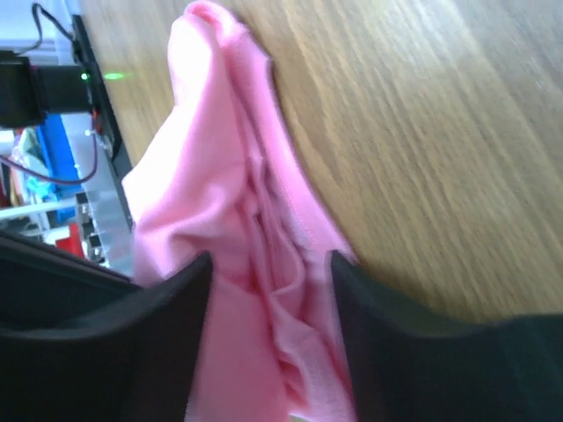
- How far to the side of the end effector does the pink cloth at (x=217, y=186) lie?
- left by 2.3 cm
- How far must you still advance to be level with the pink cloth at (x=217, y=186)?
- 2.5 cm
